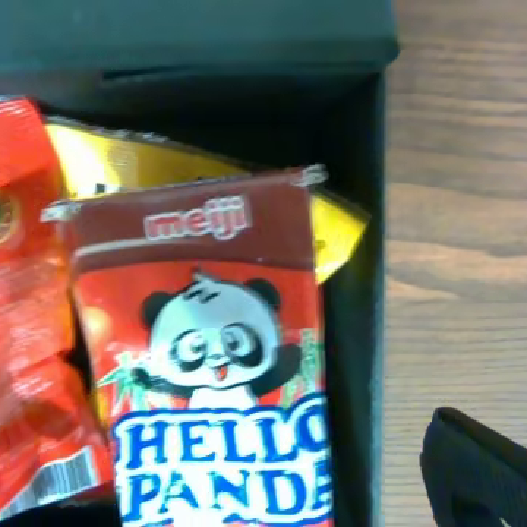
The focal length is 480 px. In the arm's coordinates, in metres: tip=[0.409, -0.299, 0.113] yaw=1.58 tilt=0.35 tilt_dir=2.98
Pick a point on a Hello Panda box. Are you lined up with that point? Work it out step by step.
Hello Panda box: at (195, 290)
Going straight down, the gripper lands at: (191, 383)
Offset right in the picture: about 0.000 m
Offset up in the picture: about 0.024 m
Picture right, in the arm's axes = (cos(yaw), sin(yaw)) = (cos(1.58), sin(1.58)) = (-0.009, 1.000)
Picture up, in the arm's axes = (-sin(yaw), cos(yaw)) = (-1.000, -0.009)
Move = offset right * picture right + offset up * picture up = 0.000 * (-0.009, 1.000) + 0.024 * (-1.000, -0.009) = (-0.024, 0.000) m
New position = tip + move = (0.409, -0.299) + (-0.024, 0.000) = (0.385, -0.299) m
Length of the move = sqrt((-0.024)^2 + 0.000^2) = 0.024 m
Lined up (within 0.02 m)? 0.024 >= 0.02, so no
